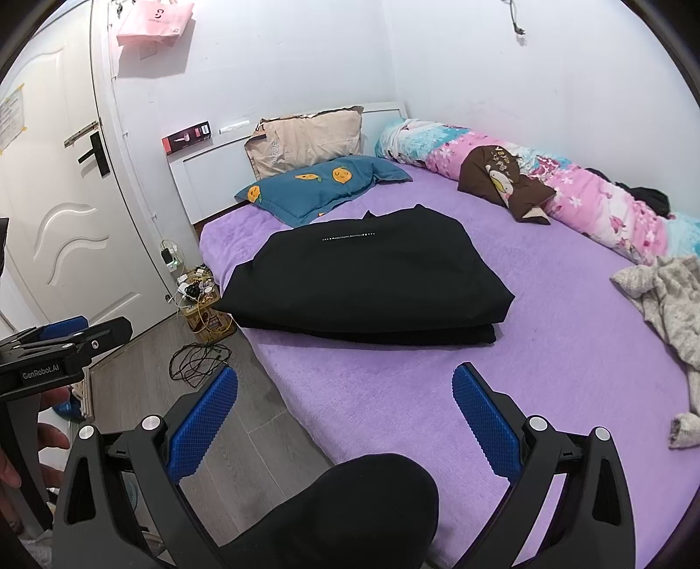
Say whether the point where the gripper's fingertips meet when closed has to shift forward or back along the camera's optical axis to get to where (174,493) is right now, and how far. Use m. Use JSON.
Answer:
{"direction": "back", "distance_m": 0.087}

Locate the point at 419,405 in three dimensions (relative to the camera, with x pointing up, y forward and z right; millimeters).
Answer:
(-180, 388, 118)

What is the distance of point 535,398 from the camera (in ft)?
1.125

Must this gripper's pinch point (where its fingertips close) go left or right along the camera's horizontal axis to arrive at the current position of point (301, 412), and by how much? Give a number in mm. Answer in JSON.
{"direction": "left", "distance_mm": 83}

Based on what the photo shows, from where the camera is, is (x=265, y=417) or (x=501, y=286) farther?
(x=265, y=417)

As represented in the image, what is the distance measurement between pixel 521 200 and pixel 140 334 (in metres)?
1.979

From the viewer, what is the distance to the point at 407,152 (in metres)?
1.280

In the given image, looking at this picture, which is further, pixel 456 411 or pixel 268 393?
pixel 268 393

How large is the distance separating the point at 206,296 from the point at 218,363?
29.7cm

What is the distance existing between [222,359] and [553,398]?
45.72 inches

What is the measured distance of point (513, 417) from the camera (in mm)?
69

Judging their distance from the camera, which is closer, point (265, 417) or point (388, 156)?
point (265, 417)

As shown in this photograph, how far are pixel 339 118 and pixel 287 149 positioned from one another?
334 millimetres

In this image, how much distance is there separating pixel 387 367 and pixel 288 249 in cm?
35.6

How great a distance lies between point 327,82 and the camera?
1.204 metres

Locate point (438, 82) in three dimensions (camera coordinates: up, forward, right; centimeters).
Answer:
(130.0, 121.3, 58.3)

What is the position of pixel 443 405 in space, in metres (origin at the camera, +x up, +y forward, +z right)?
(-0.179, 0.378, 0.157)

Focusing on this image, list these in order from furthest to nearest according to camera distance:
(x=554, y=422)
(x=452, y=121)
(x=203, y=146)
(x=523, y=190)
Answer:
(x=452, y=121) → (x=203, y=146) → (x=523, y=190) → (x=554, y=422)

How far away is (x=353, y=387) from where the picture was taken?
0.435 m

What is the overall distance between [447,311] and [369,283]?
0.488 feet

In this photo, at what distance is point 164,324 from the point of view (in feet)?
4.221

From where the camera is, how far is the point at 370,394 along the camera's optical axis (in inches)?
16.52

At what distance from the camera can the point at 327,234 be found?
623 millimetres

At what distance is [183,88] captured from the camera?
79.9cm

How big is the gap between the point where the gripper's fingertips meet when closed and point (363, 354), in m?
0.360

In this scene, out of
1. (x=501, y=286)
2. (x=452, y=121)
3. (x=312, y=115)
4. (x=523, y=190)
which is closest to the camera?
(x=501, y=286)

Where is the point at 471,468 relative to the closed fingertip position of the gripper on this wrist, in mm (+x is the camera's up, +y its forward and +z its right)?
(-214, 161, 179)
